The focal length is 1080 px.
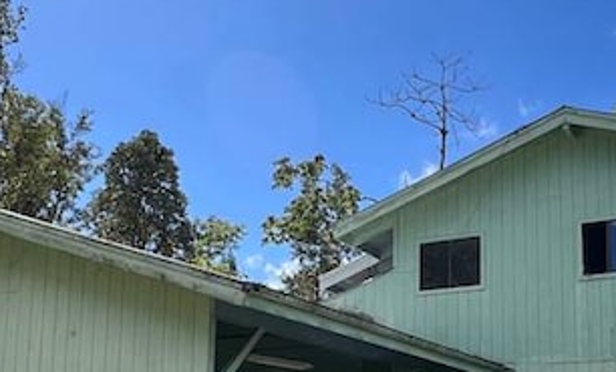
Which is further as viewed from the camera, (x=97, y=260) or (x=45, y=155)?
(x=45, y=155)

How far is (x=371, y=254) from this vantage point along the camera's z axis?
2066 cm

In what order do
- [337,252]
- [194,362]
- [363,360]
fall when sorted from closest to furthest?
[194,362] < [363,360] < [337,252]

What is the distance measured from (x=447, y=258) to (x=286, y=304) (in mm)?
6801

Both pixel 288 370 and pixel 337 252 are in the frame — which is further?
pixel 337 252

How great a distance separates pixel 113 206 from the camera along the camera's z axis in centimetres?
4051

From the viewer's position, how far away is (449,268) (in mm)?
17878

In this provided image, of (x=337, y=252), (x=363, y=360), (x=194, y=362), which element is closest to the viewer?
(x=194, y=362)

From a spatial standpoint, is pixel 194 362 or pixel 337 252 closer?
pixel 194 362

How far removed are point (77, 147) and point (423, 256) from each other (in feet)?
90.1

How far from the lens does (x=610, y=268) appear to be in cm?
1628

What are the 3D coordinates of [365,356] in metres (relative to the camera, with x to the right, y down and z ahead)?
(0.81, 2.43, 15.27)

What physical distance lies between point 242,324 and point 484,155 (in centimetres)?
603

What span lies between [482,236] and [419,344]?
3925 millimetres

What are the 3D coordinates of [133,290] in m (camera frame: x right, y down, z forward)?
(-2.00, 1.21, 12.71)

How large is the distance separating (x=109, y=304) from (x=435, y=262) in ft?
22.3

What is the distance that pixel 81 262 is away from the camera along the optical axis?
43.7 ft

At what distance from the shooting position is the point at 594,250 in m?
16.5

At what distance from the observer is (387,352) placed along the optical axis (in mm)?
14617

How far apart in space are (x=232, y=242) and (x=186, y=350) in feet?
97.7

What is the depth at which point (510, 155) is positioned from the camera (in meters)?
17.6

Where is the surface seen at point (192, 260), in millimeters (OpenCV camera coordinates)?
(-4209, 2742, 40157)

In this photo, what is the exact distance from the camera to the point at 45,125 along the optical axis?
4116cm
